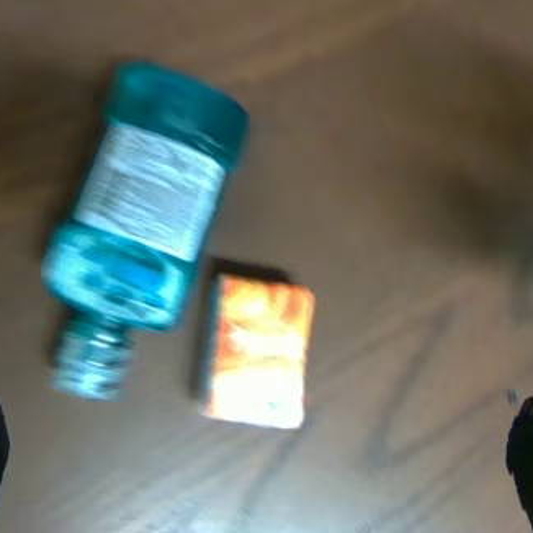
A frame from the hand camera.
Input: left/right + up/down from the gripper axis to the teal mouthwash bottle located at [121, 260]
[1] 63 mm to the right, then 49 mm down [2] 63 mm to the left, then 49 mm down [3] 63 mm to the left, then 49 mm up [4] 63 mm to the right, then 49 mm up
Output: 2
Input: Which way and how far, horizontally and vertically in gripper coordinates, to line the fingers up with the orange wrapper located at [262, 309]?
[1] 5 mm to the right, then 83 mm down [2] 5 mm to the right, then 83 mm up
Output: 1
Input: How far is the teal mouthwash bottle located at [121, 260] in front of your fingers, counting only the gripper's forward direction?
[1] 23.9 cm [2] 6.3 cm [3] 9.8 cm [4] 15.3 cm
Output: 4
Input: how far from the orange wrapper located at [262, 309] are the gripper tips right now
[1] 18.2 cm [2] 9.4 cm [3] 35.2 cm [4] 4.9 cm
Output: 1
